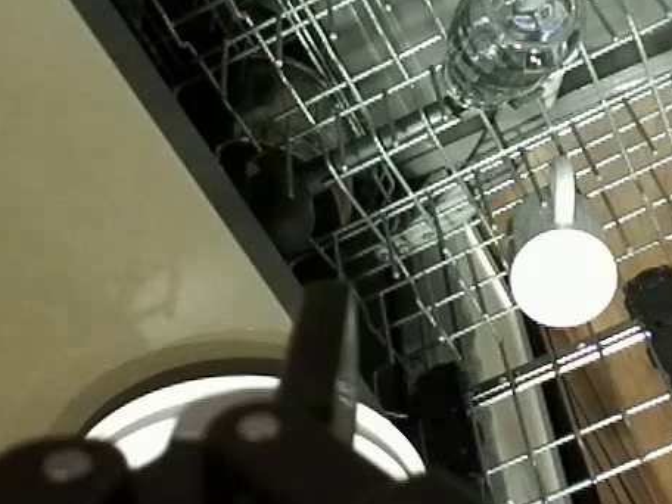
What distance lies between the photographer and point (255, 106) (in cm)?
83.6

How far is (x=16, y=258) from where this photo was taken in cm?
52.6

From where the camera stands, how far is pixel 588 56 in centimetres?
80.1

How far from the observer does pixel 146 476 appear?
118 millimetres

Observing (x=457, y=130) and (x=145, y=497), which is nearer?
(x=145, y=497)

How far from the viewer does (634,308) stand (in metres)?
0.928

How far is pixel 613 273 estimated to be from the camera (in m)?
0.811

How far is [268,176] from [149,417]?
333 mm

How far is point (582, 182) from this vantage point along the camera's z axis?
90.3cm

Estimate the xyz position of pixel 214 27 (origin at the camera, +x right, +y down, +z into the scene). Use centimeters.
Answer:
(-8.6, -16.3, 79.1)

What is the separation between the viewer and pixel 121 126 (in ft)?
1.618

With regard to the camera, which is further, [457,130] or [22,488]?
[457,130]

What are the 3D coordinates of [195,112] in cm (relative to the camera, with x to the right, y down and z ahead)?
(-10.5, -10.6, 83.3)

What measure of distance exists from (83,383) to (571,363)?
509 mm

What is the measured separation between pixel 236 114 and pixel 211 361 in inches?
12.48

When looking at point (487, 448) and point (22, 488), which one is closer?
point (22, 488)

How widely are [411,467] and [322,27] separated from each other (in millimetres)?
359

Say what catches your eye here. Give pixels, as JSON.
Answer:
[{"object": "glass", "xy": [515, 28]}]
